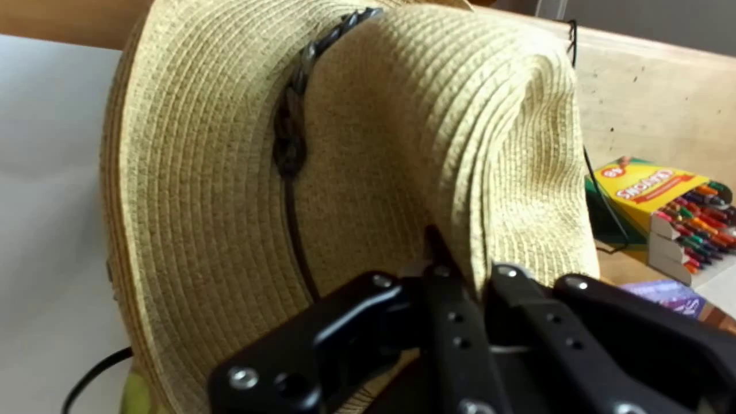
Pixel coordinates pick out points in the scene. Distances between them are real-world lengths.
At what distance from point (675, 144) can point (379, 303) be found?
0.493 metres

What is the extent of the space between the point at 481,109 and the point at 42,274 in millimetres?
281

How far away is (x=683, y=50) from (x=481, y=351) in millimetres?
484

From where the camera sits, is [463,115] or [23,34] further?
[23,34]

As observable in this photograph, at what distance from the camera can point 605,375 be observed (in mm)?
77

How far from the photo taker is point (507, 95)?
142 millimetres

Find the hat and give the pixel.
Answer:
(213, 200)

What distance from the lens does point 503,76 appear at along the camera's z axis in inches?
5.56

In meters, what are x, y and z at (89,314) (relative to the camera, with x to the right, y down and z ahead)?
(-0.186, 0.070, 0.279)

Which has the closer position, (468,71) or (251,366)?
(251,366)

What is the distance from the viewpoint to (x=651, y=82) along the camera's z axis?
41.7 centimetres

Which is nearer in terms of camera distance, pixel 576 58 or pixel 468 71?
pixel 468 71

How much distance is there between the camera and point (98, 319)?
28.2 cm

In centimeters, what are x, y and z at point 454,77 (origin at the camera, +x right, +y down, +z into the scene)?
(2.7, -4.2, 13.5)

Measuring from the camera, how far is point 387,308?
0.116 meters

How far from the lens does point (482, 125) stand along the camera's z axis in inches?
5.27

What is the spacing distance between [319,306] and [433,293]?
3.0 centimetres

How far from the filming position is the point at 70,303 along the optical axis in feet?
0.897
